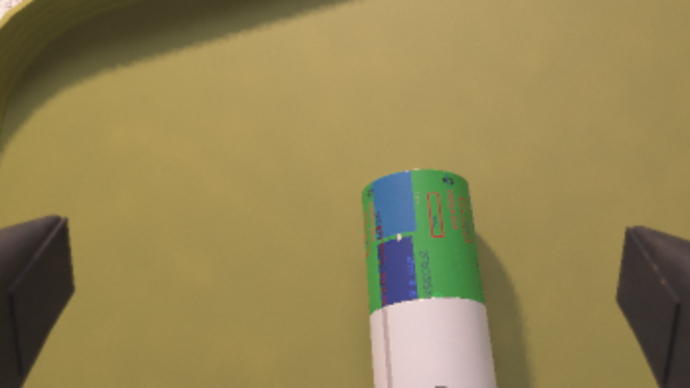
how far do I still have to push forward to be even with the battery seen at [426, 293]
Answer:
Approximately 7.0 cm.
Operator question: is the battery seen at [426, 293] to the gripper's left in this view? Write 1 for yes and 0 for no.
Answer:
0
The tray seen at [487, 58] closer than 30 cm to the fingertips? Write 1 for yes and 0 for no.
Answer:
1
